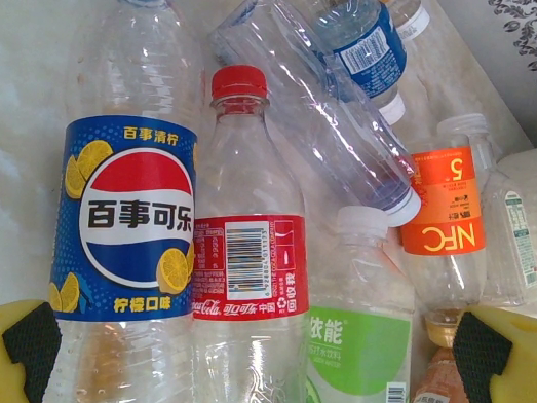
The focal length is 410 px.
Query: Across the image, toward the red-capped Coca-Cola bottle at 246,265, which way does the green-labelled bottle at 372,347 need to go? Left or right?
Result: left
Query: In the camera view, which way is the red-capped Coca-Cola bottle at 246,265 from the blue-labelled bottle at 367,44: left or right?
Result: left
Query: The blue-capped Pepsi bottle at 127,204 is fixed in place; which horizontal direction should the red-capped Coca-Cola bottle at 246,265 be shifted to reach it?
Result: left
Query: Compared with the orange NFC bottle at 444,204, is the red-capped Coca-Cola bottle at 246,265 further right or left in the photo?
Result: left
